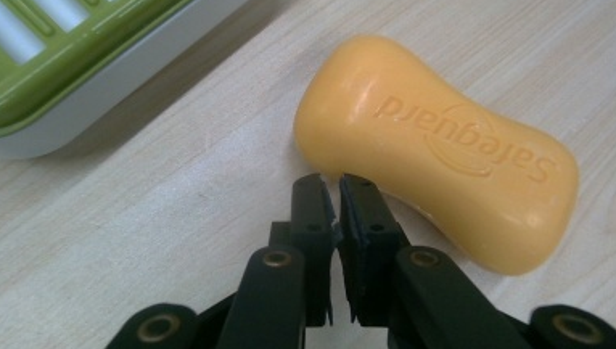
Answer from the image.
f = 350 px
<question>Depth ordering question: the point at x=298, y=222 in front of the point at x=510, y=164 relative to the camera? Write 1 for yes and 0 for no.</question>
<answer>1</answer>
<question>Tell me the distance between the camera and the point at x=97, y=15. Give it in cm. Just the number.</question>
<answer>8.8</answer>
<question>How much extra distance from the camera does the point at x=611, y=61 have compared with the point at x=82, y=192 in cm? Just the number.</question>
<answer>4.7</answer>
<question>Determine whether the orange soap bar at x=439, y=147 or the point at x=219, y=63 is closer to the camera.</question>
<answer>orange soap bar at x=439, y=147</answer>
